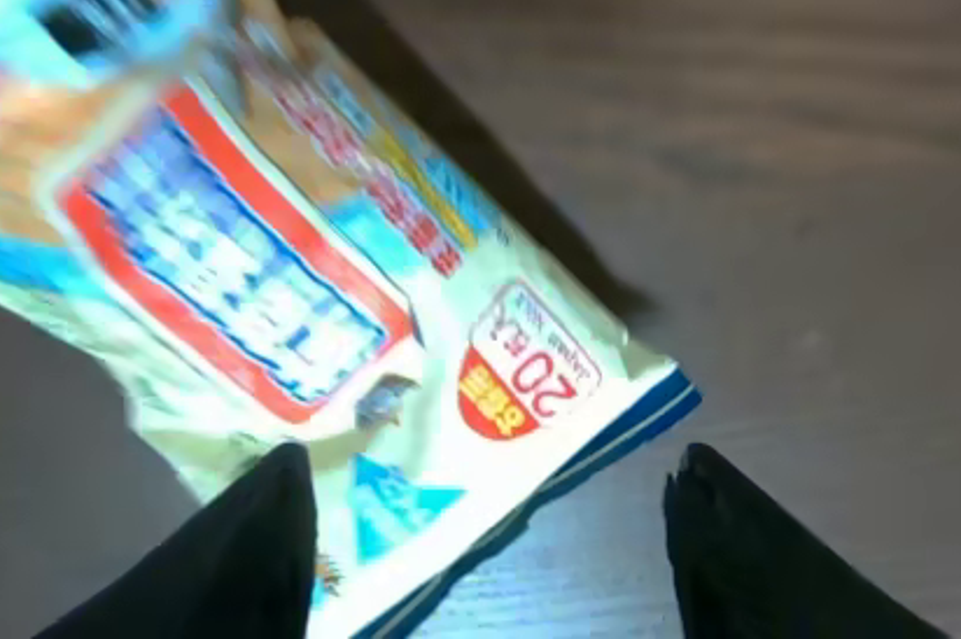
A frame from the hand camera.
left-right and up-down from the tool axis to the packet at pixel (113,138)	left 3 inches, up 1 inch
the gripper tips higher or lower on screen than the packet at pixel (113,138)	lower
